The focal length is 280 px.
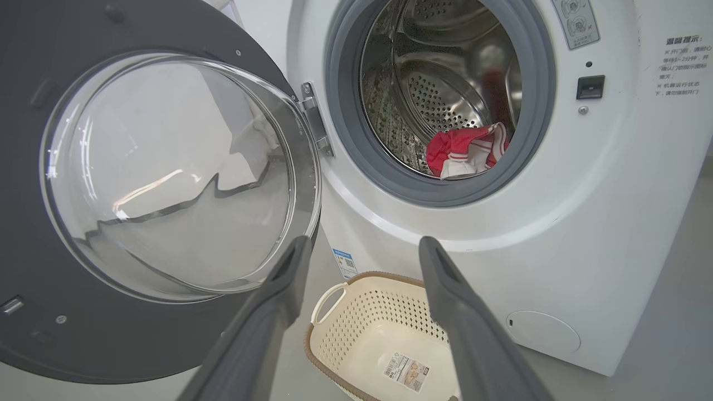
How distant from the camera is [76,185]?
0.731ft

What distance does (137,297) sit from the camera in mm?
251

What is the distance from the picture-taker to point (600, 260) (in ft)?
1.015

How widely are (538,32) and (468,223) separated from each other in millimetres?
263

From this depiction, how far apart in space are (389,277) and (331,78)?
0.392 m

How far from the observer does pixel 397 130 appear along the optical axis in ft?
2.223

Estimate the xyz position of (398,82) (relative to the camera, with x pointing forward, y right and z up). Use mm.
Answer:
(682, 109, 296)

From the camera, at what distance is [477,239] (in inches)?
16.73

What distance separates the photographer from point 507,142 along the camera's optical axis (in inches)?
18.55

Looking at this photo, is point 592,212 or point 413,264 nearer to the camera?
point 592,212

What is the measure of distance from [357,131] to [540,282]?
37.0cm

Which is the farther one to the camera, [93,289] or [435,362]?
[435,362]

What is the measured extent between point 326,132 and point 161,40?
276 millimetres

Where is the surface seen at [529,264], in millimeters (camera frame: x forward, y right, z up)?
(372, 242, -91)

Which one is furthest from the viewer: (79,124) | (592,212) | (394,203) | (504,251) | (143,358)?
(394,203)

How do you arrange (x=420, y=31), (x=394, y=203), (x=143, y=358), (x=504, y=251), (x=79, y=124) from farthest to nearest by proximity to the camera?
(x=420, y=31)
(x=394, y=203)
(x=504, y=251)
(x=143, y=358)
(x=79, y=124)

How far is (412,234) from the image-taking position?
19.86 inches

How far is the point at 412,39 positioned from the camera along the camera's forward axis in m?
0.595

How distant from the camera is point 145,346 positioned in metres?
0.254

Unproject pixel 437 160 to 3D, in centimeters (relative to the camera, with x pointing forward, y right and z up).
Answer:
(51.9, 15.7, 7.4)

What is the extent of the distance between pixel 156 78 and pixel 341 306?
480mm

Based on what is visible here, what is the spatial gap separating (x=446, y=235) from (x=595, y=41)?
0.314 metres

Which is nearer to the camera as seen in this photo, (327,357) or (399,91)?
(327,357)
